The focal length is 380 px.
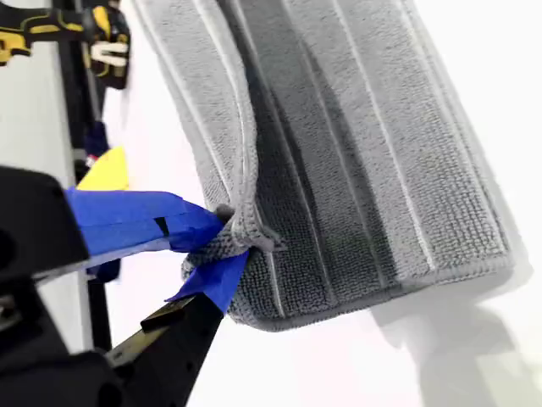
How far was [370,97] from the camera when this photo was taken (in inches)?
6.51

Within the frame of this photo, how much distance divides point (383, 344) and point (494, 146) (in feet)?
0.337

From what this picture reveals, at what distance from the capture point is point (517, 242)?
0.137 metres

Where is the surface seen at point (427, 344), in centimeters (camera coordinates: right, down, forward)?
(6.7, 6.2, 16.7)

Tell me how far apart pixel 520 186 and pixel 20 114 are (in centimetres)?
113.9

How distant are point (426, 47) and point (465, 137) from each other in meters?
0.042

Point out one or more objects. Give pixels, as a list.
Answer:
- towel (356, 153)
- yellow cloth (106, 170)

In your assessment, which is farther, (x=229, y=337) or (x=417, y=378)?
(x=229, y=337)

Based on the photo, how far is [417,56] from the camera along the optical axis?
0.155 m

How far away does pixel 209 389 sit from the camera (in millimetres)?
329

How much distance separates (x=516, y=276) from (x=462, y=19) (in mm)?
100

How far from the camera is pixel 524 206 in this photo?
135mm

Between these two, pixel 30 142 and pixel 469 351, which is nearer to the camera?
pixel 469 351

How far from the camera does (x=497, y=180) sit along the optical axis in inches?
5.59

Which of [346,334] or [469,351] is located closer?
[469,351]

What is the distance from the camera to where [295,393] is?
0.769 ft

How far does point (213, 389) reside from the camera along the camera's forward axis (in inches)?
12.72

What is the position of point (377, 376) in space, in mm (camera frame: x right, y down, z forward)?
(50, 83, 185)
